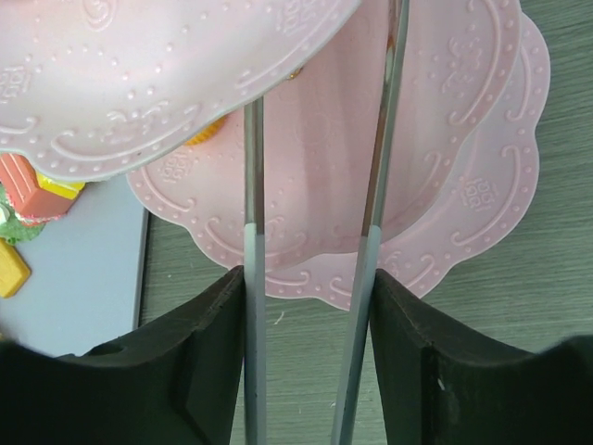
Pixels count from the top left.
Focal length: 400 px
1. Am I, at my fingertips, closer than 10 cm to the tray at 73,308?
Nope.
